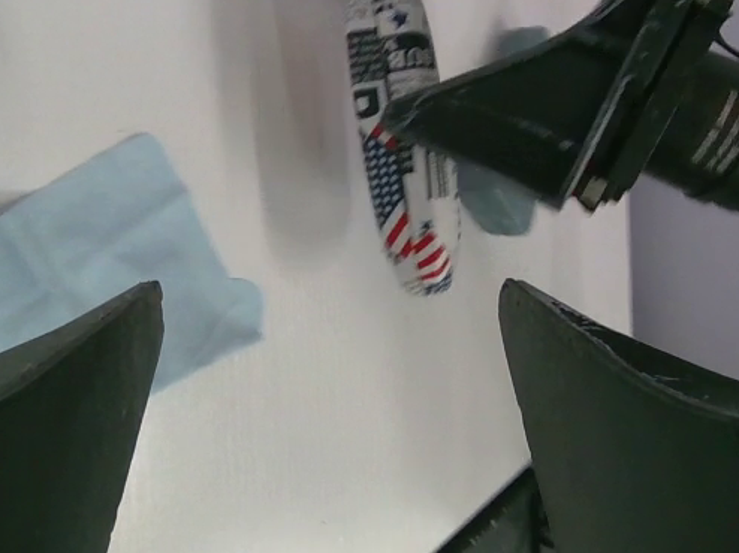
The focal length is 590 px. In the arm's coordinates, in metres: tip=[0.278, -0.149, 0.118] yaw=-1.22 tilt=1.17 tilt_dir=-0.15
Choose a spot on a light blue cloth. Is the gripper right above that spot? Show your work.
Light blue cloth: pixel (114, 226)
Going straight down, the gripper lands at: (120, 276)
Offset right in the image ≈ -0.003 m
Offset up in the image ≈ 0.018 m
Image right, in the arm's axes = (cos(yaw), sin(yaw)) = (cos(-1.22), sin(-1.22)) = (0.344, -0.939)
Image up, in the arm's axes = (-sin(yaw), cos(yaw)) = (0.939, 0.344)
Move = offset right × image right + offset up × image up = -0.003 × (0.344, -0.939) + 0.018 × (0.939, 0.344) = (0.016, 0.009) m
Goal = tip + move = (0.278, -0.149) + (0.016, 0.009) = (0.294, -0.140) m
Length of the move = √(0.016² + 0.009²) = 0.018 m
Lined up (within 0.02 m)? 0.018 < 0.02, so yes
